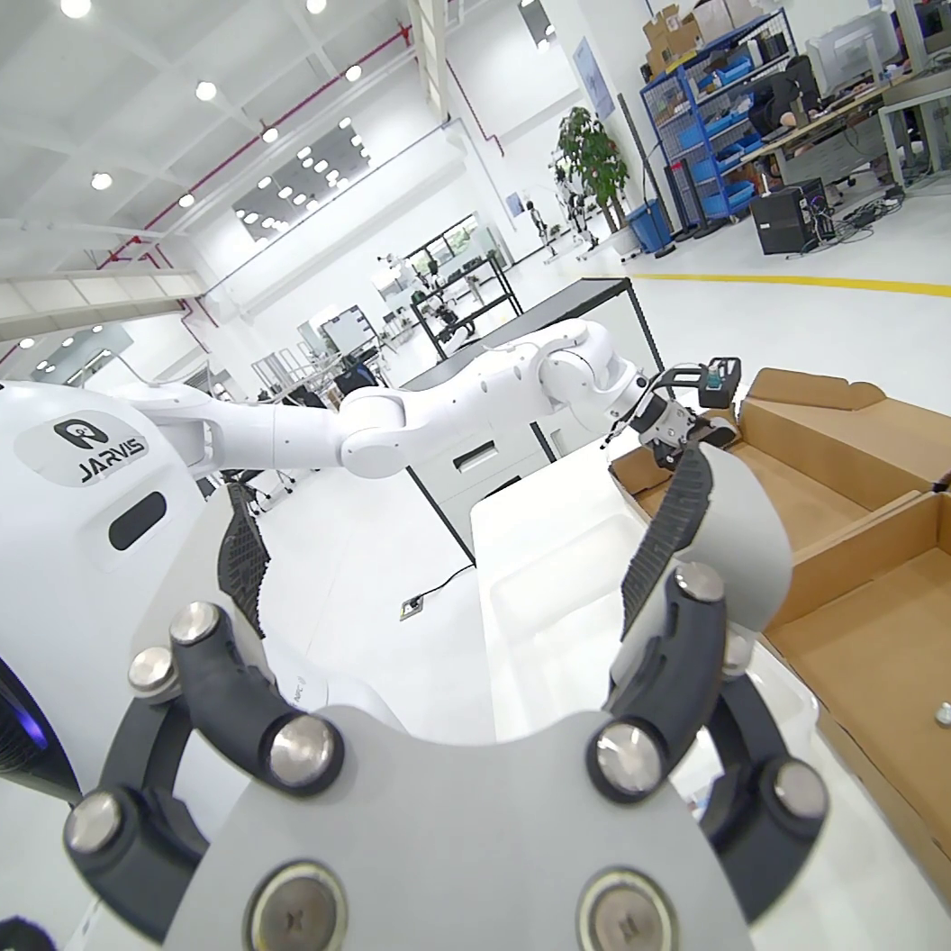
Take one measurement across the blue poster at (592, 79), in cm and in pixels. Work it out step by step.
Physical span ≈ 67.5 cm
Opposite edges: (577, 45), (609, 116)
Span in the image = √((609 − 577)² + (116 − 45)²) = 78 px
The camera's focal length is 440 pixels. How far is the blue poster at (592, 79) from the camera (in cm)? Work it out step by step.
Depth = focal length × physical span / span in the image = 440 × 67.5 / 78 = 380.8 cm
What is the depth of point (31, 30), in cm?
269.5
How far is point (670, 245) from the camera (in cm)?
448.9
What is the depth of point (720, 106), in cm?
363.1
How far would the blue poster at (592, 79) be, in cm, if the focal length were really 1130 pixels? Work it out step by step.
Depth = focal length × physical span / span in the image = 1130 × 67.5 / 78 = 977.9 cm
